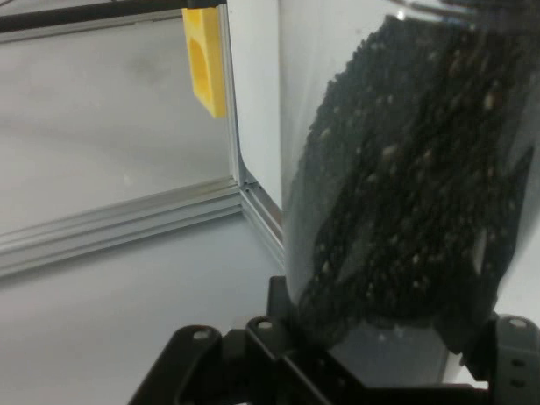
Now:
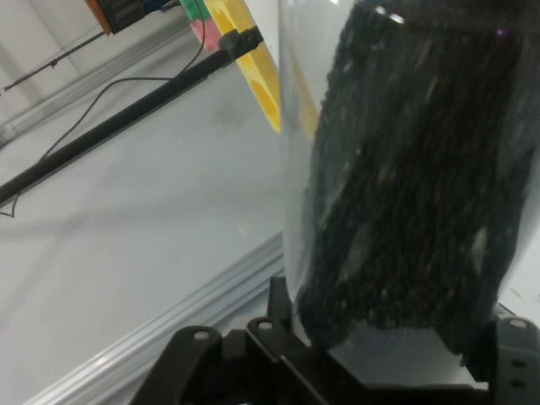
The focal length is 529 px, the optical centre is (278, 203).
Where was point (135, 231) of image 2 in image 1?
[9, 143]
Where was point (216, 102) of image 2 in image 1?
[137, 50]
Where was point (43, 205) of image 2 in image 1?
out of view
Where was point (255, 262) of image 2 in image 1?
[134, 212]
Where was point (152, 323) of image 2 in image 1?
[4, 238]
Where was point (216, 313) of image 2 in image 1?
[77, 248]
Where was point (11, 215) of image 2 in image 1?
out of view
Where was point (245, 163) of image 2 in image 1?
[150, 118]
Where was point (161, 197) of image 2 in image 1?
[49, 119]
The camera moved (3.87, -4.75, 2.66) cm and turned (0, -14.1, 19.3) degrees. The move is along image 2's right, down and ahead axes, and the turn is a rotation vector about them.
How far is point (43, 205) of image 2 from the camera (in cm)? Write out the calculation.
Match in image 1: out of view, so can't triangulate
Estimated depth ~ 156.7 cm
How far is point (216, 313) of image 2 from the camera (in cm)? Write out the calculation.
Match in image 1: (77, 248)
Lens distortion: small
Without the rotation = (77, 248) rotated by (0, 14.1, -19.3) degrees = (238, 285)
Parallax in y = 285 - 313 = -28 px
Pixels from centre = 285 - 203 = 82 px
Depth = (focal length * move down - pixels from centre * move ahead) / parallax = (529 * (-4.75) - 82 * 2.66) / (-28) = (-2512.75 - 218.12) / (-28) = -2730.87 / (-28) = 97.5 cm
